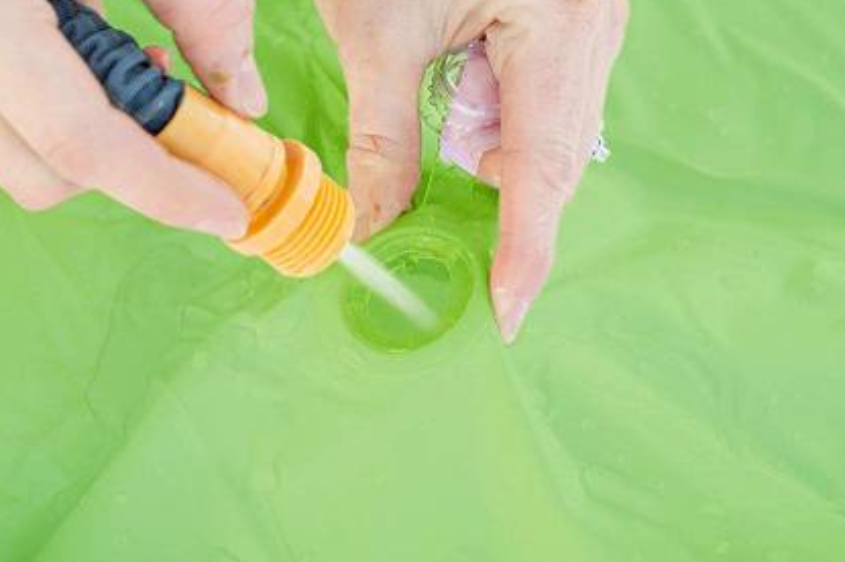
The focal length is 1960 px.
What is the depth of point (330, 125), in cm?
82.8
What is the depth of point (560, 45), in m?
0.68
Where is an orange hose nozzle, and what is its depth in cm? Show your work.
Pixel: (265, 186)
Opposite edges: (180, 102), (336, 255)
Size in the image = sqrt((336 - 180)^2 + (255 - 102)^2) = 219 px
True size: about 7.0 cm
Depth = focal length * true size / size in the image = 1960 * 7.0 / 219 = 62.6 cm
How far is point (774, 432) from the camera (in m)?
0.77
